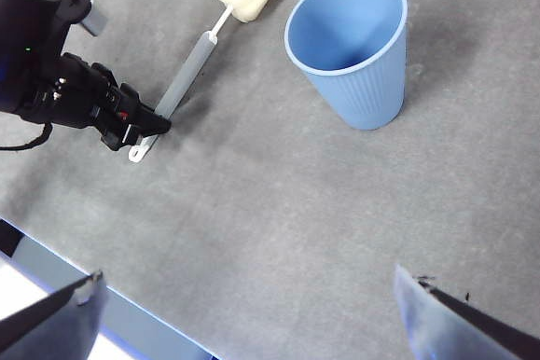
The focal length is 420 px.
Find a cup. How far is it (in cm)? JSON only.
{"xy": [346, 31], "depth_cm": 33.5}
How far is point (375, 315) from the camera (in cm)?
32.1
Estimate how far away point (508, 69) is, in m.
0.337
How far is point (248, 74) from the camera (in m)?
0.447
